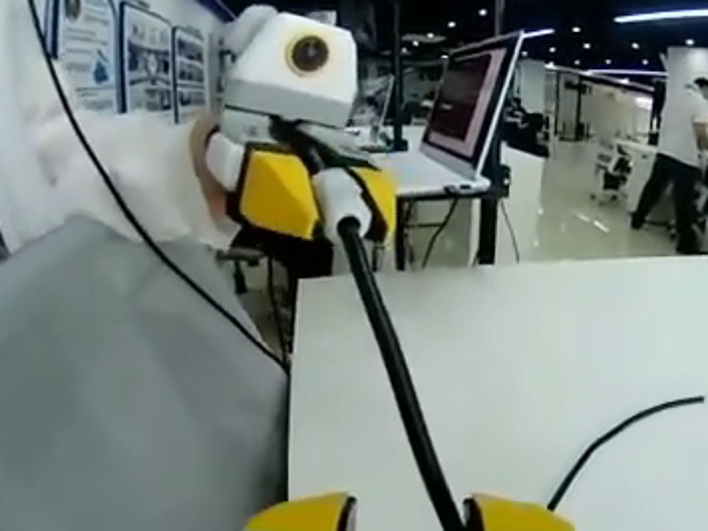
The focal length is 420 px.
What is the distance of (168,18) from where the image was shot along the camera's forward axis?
2.676 meters

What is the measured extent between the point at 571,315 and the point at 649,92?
573.8 centimetres

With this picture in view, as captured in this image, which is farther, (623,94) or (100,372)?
(623,94)

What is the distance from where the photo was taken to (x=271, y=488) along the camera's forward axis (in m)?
0.314

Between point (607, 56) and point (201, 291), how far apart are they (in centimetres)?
622.0

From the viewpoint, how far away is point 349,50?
0.769 ft

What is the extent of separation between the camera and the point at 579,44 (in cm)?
455.9

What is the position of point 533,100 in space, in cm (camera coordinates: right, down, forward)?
(233.0, -229.9, 496.6)

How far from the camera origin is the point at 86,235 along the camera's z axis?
9.77 inches

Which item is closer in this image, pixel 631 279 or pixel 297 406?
pixel 297 406

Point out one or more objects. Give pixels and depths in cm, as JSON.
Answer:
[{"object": "monitor", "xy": [466, 104], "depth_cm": 67.8}]

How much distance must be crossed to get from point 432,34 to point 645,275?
16.302 ft

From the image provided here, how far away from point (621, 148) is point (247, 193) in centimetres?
449.8

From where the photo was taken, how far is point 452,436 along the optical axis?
0.341 m

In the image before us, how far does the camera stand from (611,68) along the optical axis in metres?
4.551

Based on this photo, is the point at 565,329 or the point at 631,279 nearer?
the point at 565,329

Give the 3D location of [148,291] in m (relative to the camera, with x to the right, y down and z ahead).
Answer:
(-0.156, 0.016, 0.288)

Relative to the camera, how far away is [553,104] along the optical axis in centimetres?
488.7
